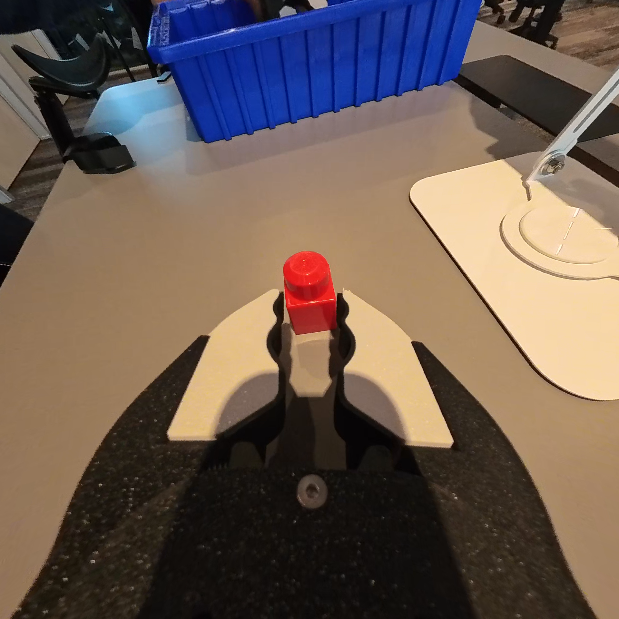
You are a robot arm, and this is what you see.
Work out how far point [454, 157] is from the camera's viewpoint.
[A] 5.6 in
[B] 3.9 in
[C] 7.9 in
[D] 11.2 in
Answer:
[D] 11.2 in
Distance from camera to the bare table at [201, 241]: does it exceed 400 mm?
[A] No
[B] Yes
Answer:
[A] No
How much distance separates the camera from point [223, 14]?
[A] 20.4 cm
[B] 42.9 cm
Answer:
[B] 42.9 cm
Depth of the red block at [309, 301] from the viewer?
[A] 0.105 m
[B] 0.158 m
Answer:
[B] 0.158 m
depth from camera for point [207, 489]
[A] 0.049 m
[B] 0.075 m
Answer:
[A] 0.049 m
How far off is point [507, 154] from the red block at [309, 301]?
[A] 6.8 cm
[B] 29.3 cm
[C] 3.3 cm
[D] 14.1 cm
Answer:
[B] 29.3 cm
